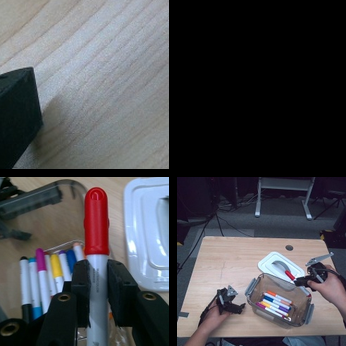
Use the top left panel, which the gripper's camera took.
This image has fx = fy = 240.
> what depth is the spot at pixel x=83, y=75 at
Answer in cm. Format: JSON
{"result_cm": 10.7}
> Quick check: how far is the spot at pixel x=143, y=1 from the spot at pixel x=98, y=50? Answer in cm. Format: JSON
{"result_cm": 3.5}
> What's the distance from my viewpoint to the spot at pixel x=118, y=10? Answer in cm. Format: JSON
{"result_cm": 11.6}
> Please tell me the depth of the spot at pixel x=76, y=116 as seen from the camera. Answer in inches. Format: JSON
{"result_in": 4.0}
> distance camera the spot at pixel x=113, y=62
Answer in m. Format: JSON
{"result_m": 0.106}
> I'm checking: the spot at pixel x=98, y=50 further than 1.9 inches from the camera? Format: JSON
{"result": true}
